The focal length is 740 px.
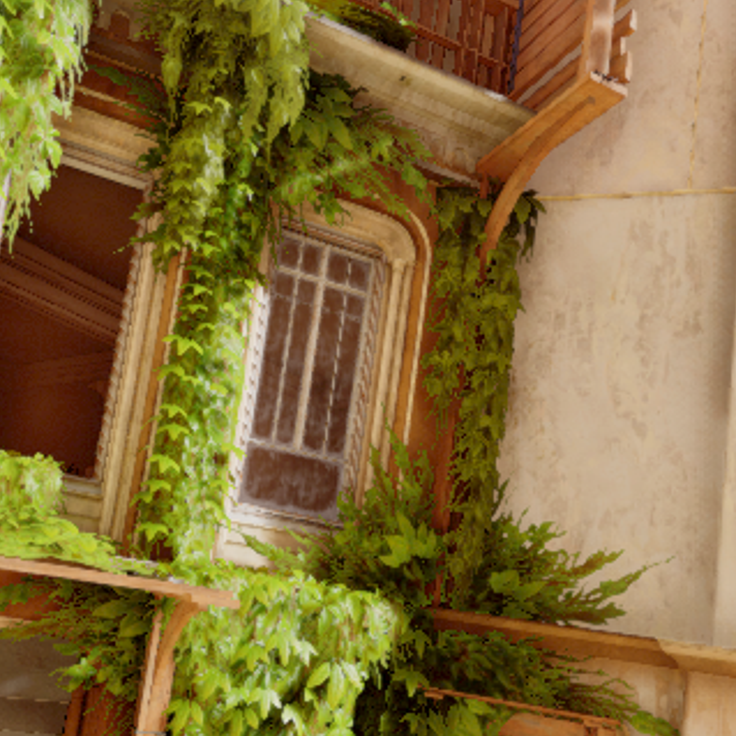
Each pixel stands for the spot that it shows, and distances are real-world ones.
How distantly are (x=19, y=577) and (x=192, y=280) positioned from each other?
269 cm

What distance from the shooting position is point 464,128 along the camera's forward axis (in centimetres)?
734

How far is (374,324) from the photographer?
7106mm

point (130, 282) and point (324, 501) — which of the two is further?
point (324, 501)

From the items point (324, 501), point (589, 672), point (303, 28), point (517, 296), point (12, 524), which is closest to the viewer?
point (12, 524)

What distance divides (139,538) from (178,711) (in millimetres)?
1324

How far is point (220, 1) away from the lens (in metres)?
6.00

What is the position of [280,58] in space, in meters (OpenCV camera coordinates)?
(-0.75, -2.36, 6.33)

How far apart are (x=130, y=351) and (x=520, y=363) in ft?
11.4

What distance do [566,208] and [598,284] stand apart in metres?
0.81

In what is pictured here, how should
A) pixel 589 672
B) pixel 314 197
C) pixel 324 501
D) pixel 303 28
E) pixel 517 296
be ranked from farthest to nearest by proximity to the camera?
pixel 324 501 > pixel 517 296 > pixel 314 197 > pixel 303 28 > pixel 589 672

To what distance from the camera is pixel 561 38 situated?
7.32m

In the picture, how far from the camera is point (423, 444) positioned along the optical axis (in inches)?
266

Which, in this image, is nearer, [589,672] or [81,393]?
[589,672]

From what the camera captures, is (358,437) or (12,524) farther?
(358,437)

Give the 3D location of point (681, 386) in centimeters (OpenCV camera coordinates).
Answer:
(257, 23, 671)

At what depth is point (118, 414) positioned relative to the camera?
5751 mm

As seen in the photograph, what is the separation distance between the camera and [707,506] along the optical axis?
6333 millimetres

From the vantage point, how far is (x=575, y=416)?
679 cm

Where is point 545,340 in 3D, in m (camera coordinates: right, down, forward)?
(1.53, -0.18, 7.07)

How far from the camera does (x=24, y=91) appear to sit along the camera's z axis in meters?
5.33

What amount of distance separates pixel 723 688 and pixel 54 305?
8.48 meters

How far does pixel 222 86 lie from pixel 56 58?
51.4 inches
